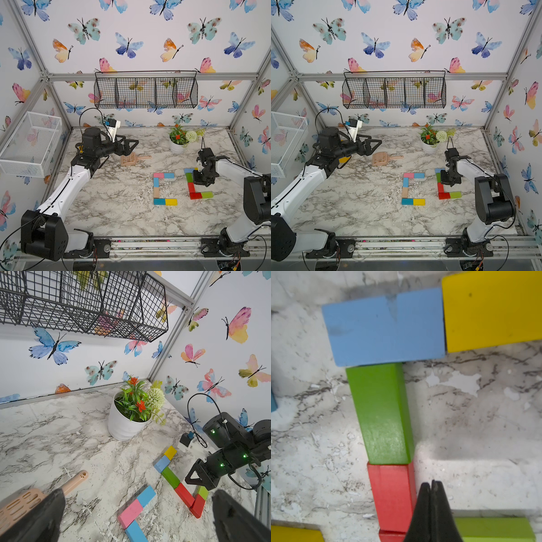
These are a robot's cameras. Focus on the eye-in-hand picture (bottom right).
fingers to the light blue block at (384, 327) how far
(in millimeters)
92
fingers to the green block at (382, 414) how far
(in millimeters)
54
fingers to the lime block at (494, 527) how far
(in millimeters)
67
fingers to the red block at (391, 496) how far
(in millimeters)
32
